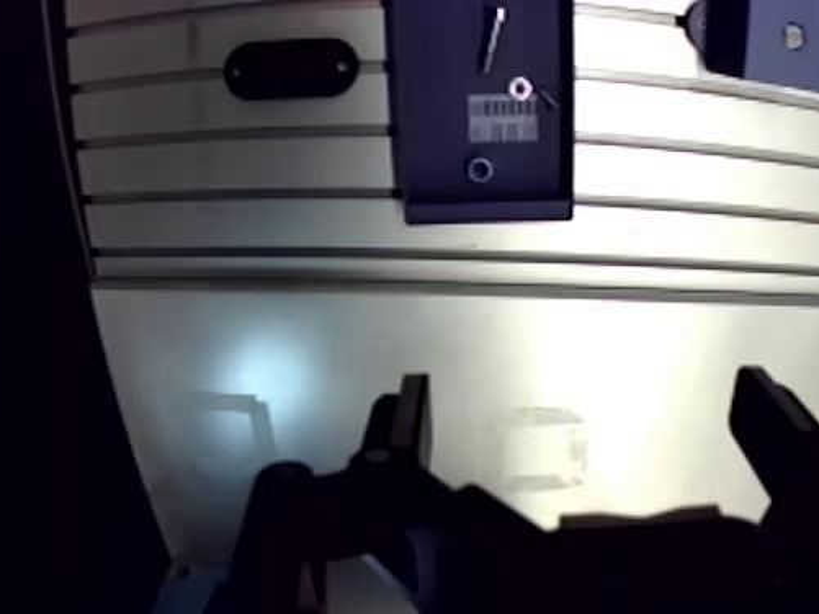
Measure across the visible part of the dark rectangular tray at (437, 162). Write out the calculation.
True size ≈ 13.1 cm
Opposite edges: (391, 113), (572, 109)
Apparent size = √((572 - 391)² + (113 - 109)²) = 181 px
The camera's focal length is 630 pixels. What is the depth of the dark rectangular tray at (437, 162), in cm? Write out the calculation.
Distance = focal length × true size / apparent size = 630 × 13.1 / 181 = 45.6 cm
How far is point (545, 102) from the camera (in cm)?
44.3
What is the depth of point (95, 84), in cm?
43.2
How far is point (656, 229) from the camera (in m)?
0.495
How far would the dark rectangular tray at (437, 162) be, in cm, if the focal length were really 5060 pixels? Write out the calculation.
Distance = focal length × true size / apparent size = 5060 × 13.1 / 181 = 366.2 cm
